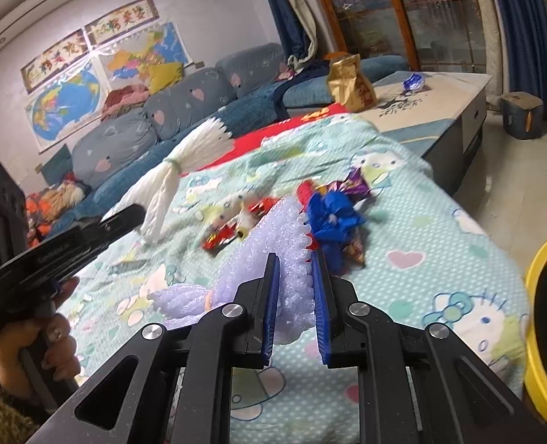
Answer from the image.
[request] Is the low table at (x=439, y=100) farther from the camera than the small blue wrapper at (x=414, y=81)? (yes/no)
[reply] No.
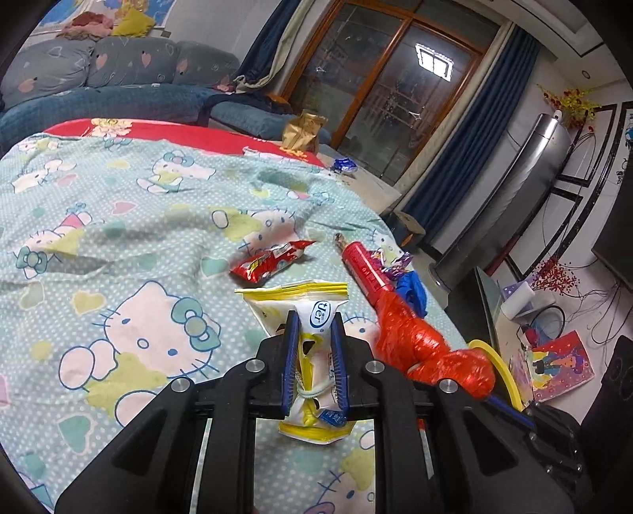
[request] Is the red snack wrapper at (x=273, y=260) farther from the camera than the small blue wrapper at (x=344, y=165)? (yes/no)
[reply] No.
